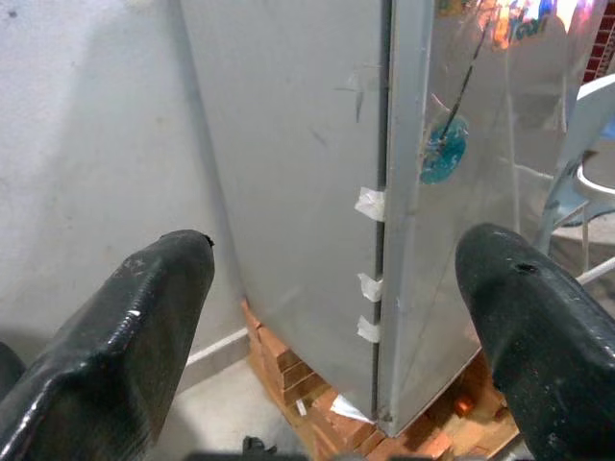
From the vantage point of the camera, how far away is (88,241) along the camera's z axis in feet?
2.21

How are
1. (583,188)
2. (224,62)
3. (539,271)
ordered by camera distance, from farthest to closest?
1. (583,188)
2. (224,62)
3. (539,271)

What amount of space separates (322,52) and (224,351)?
77.7 centimetres

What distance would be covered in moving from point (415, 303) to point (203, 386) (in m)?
0.67

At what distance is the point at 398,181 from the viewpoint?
368 millimetres

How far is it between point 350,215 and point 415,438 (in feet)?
1.78

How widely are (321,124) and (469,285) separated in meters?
0.35

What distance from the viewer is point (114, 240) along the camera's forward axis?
0.70m

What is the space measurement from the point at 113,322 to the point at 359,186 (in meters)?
0.36

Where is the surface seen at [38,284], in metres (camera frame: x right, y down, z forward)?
(-0.462, 0.088, 0.654)

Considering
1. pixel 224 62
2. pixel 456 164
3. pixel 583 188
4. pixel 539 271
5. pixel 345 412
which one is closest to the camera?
pixel 539 271

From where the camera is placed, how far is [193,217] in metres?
0.78

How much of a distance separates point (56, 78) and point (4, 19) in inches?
3.19

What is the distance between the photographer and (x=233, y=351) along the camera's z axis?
972mm

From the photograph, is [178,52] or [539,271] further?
[178,52]

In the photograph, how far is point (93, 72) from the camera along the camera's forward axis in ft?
1.89

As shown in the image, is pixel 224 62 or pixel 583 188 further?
pixel 583 188

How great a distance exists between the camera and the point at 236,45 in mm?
489

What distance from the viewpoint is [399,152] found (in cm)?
35.2

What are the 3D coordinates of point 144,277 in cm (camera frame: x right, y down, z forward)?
(-3.0, 0.8, 7.0)

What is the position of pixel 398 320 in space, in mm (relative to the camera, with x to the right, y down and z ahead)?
(104, 105, 465)

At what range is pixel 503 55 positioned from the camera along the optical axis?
36.8 cm

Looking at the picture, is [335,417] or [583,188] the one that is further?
[583,188]
